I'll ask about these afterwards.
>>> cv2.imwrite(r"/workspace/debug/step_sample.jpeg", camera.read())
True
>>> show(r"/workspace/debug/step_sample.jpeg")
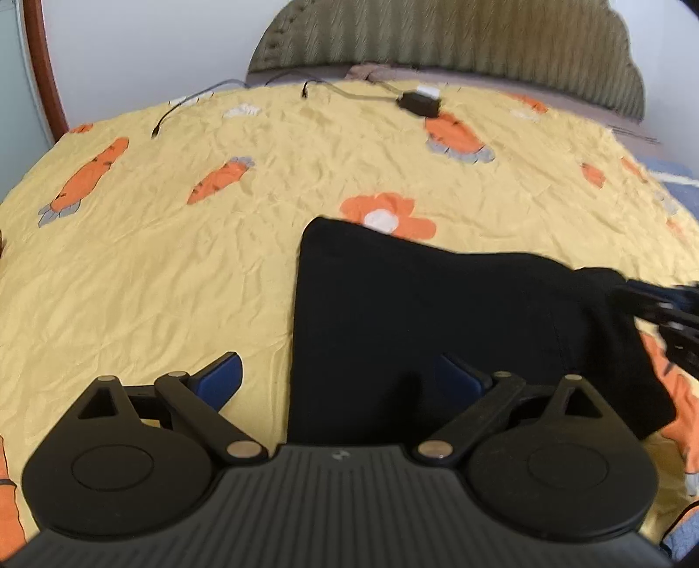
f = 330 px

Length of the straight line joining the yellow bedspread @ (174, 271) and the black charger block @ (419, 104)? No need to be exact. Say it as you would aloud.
Nineteen inches
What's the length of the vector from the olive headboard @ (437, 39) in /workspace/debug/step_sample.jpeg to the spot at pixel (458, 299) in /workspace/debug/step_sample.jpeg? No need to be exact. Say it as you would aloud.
Forty-three inches
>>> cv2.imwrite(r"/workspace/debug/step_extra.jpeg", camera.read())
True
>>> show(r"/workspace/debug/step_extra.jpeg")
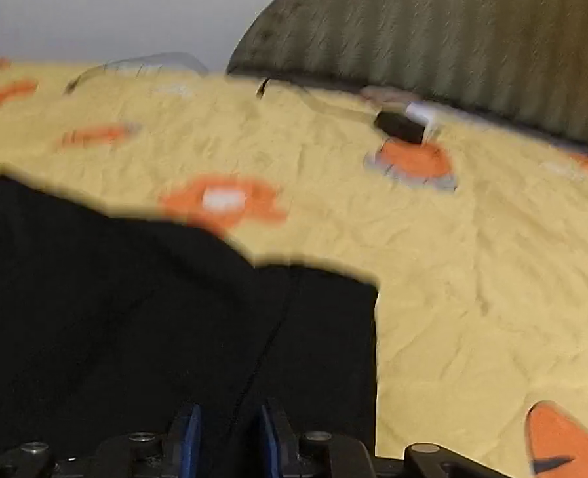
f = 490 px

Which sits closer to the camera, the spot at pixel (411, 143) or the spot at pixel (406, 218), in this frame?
The spot at pixel (406, 218)
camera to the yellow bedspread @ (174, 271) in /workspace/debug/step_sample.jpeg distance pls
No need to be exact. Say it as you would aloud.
Ten inches
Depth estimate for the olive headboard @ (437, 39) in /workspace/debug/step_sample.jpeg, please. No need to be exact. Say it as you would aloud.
Thirty-five inches
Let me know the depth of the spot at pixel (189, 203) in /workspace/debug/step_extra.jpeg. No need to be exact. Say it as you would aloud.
Fifteen inches
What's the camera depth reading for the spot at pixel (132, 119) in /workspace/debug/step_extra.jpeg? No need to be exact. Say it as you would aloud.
Twenty-two inches
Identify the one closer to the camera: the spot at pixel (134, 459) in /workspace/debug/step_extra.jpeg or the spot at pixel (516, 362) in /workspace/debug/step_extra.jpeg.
The spot at pixel (134, 459) in /workspace/debug/step_extra.jpeg
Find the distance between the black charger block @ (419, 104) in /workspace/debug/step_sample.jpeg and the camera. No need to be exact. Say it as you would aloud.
Twenty inches
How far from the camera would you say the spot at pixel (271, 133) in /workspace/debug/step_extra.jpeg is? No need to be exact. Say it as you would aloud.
Twenty-two inches
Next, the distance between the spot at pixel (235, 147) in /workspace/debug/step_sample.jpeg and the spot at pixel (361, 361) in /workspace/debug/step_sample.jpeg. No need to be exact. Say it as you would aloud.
Fourteen inches
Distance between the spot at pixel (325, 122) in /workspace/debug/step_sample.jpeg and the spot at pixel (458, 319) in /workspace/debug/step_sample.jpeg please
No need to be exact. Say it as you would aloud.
Sixteen inches
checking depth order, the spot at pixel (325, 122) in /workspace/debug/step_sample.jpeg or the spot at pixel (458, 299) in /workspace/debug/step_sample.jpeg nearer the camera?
The spot at pixel (458, 299) in /workspace/debug/step_sample.jpeg
